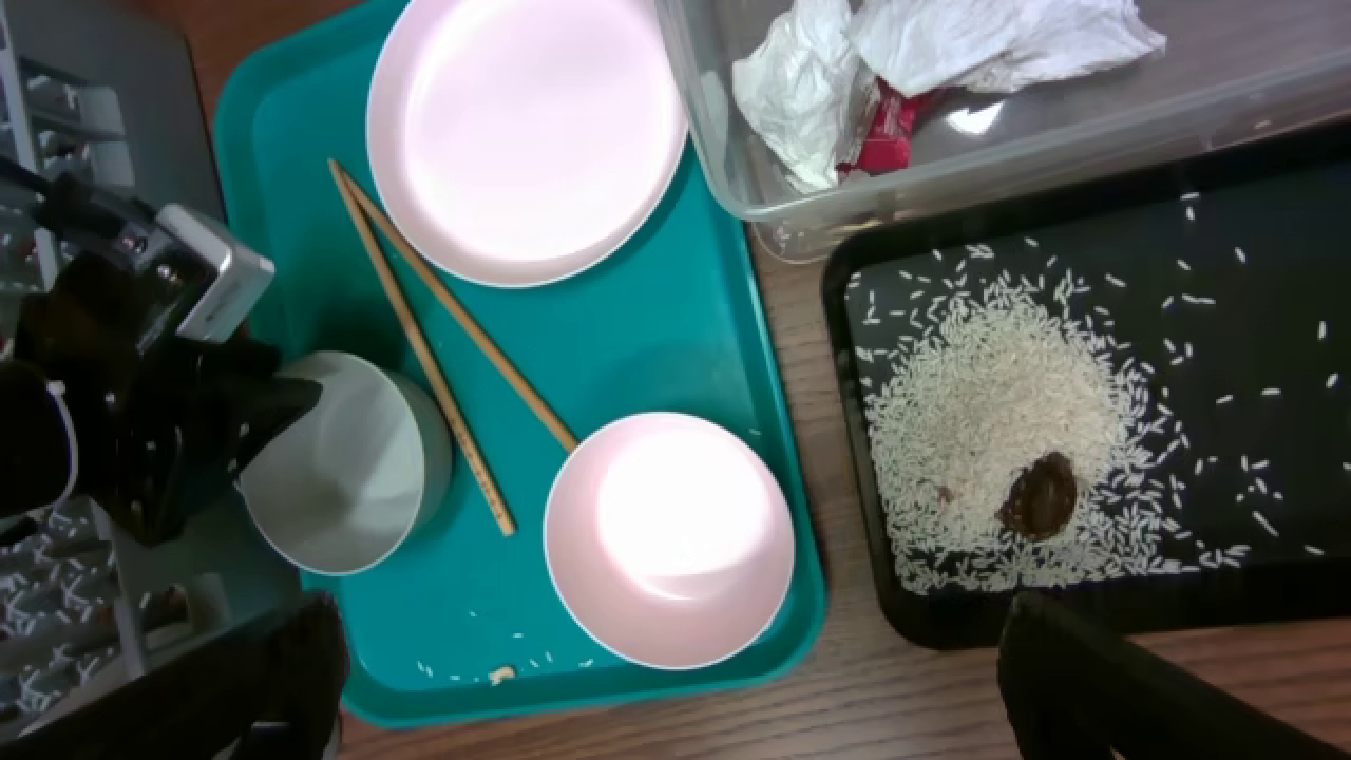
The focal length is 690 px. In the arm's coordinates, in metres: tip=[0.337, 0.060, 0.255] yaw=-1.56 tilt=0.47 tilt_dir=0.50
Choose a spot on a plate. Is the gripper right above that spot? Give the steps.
Plate: pixel (528, 125)
Where the gripper would land: (788, 439)
Offset right in the image: about -0.142 m
Offset up in the image: about 0.166 m
Image right, in the arm's axes = (cos(yaw), sin(yaw)) = (cos(-1.56), sin(-1.56)) = (0.011, -1.000)
Image up, in the arm's axes = (-sin(yaw), cos(yaw)) = (1.000, 0.011)
Move = offset right * image right + offset up * image up = -0.142 * (0.011, -1.000) + 0.166 * (1.000, 0.011) = (0.164, 0.144) m
New position = tip + move = (0.337, 0.060) + (0.164, 0.144) = (0.501, 0.204) m
Distance to move = sqrt(0.164^2 + 0.144^2) = 0.218 m
Lined up (within 0.02 m)? 0.218 >= 0.02, so no
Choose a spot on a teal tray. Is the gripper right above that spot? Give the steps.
Teal tray: pixel (636, 338)
Where the gripper would land: (788, 439)
Offset right in the image: about -0.080 m
Offset up in the image: about 0.049 m
Image right, in the arm's axes = (cos(yaw), sin(yaw)) = (cos(-1.56), sin(-1.56)) = (0.011, -1.000)
Image up, in the arm's axes = (-sin(yaw), cos(yaw)) = (1.000, 0.011)
Move = offset right * image right + offset up * image up = -0.080 * (0.011, -1.000) + 0.049 * (1.000, 0.011) = (0.048, 0.081) m
New position = tip + move = (0.337, 0.060) + (0.048, 0.081) = (0.385, 0.141) m
Distance to move = sqrt(0.048^2 + 0.081^2) = 0.094 m
Lined up (within 0.02 m)? 0.094 >= 0.02, so no
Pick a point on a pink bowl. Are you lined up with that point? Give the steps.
Pink bowl: pixel (668, 524)
Where the gripper would land: (788, 439)
Offset right in the image: about -0.061 m
Offset up in the image: about -0.047 m
Image right, in the arm's axes = (cos(yaw), sin(yaw)) = (cos(-1.56), sin(-1.56)) = (0.011, -1.000)
Image up, in the arm's axes = (-sin(yaw), cos(yaw)) = (1.000, 0.011)
Move = offset right * image right + offset up * image up = -0.061 * (0.011, -1.000) + (-0.047) * (1.000, 0.011) = (-0.048, 0.060) m
New position = tip + move = (0.337, 0.060) + (-0.048, 0.060) = (0.289, 0.120) m
Distance to move = sqrt((-0.048)^2 + 0.060^2) = 0.077 m
Lined up (within 0.02 m)? 0.077 >= 0.02, so no
